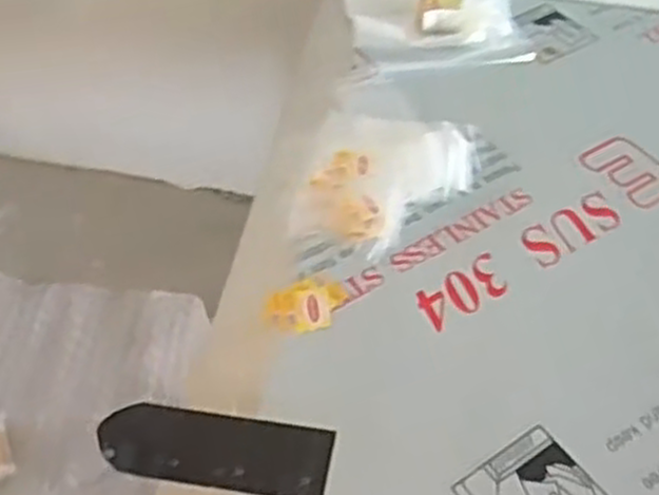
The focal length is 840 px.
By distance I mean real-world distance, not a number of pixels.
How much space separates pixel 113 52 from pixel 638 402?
3.686 feet

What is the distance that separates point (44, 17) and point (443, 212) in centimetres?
90.6

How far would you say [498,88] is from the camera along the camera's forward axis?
0.93m

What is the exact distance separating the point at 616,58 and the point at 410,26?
0.24 m

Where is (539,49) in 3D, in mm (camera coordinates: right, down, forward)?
(243, -230, 957)

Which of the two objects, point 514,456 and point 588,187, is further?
point 588,187

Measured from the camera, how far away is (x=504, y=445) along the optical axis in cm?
65.1

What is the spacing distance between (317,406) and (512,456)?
157 millimetres

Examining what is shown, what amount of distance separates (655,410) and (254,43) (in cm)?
104.3

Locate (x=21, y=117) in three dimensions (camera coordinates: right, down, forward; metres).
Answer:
(-0.526, -0.222, 1.454)

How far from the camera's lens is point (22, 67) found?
1420 millimetres

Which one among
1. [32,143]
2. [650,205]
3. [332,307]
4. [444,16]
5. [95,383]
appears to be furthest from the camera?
[32,143]

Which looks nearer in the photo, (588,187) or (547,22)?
(588,187)

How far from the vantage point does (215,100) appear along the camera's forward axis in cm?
153.3

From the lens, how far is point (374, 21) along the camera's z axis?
95.9 centimetres

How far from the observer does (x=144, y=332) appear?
4.020 ft

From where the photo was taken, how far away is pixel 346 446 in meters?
0.66

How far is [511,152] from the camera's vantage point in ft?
2.86

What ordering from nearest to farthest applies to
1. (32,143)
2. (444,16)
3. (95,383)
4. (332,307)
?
(332,307)
(444,16)
(95,383)
(32,143)

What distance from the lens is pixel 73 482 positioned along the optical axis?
108.4cm

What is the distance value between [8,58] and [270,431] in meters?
1.00

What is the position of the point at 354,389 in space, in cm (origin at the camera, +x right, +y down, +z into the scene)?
(2.1, 11.5, 68.7)

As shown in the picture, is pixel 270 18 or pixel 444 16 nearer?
pixel 444 16
